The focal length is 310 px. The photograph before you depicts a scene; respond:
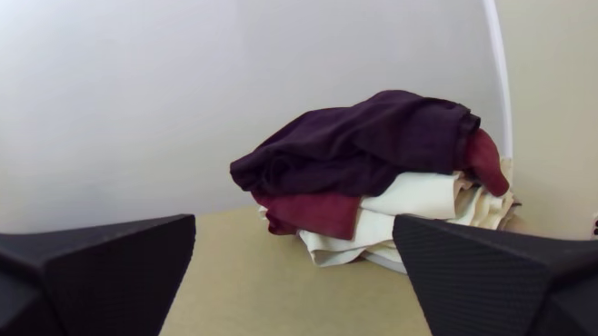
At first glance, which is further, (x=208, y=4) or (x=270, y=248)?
(x=208, y=4)

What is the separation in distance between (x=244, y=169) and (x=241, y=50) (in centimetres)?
31.0

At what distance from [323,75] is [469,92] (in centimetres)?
35.0

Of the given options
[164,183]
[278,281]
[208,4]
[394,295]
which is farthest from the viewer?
[164,183]

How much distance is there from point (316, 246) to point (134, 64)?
1.735 ft

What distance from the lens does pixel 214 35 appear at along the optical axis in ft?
1.851

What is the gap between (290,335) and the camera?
0.811 ft

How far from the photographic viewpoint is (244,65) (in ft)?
1.925

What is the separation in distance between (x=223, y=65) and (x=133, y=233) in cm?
57.1

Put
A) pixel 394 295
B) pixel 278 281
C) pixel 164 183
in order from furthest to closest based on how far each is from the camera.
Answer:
1. pixel 164 183
2. pixel 278 281
3. pixel 394 295

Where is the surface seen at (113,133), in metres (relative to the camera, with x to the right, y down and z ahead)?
(-0.414, -0.069, 0.604)

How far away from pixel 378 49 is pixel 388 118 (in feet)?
1.250

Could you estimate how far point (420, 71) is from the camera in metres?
0.615

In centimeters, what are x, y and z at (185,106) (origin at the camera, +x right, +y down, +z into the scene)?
(-23.2, -12.3, 60.1)

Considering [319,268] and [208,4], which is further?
[208,4]

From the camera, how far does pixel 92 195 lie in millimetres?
638

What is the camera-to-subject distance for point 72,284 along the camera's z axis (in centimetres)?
4.6

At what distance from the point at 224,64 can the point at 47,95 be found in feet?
1.537

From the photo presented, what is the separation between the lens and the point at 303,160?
335 mm

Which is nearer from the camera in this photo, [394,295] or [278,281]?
[394,295]

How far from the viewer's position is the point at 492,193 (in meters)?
0.261

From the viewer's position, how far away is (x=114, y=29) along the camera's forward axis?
538 mm

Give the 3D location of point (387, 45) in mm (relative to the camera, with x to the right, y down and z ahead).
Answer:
(185, -252, 595)
